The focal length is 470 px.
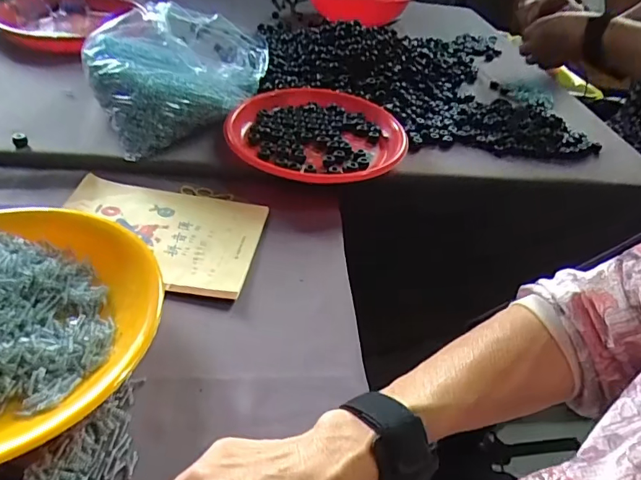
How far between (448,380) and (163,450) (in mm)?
198

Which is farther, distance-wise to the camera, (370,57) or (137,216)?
(370,57)

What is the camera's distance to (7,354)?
0.34 meters

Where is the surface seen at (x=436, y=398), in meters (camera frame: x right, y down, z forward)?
(0.069, 0.095, 0.280)

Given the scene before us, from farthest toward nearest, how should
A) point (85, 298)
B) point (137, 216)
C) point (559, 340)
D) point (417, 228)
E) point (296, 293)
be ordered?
point (417, 228), point (137, 216), point (296, 293), point (85, 298), point (559, 340)

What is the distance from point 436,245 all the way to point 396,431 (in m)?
0.45

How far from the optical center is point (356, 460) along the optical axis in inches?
10.01

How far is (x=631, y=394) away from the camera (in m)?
0.24

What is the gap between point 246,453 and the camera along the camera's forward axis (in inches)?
10.47

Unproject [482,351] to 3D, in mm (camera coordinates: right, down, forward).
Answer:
(104, 72, 302)

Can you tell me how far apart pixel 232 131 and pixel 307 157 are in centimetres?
9.9

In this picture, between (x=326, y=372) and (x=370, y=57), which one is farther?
(x=370, y=57)

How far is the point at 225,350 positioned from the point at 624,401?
27.6 centimetres

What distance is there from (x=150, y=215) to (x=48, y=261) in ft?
0.39

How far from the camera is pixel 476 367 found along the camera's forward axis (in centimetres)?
29.4

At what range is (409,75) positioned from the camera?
77.8cm

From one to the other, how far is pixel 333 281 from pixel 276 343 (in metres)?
0.09

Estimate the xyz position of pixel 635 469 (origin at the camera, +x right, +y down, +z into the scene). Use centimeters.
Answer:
(14.1, 10.2, 20.9)

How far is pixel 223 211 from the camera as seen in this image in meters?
0.53

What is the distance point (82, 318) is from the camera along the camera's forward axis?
1.235 ft

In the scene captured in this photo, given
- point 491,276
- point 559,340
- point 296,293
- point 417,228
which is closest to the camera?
point 559,340

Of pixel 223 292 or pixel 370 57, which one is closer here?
pixel 223 292

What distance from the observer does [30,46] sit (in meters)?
0.75
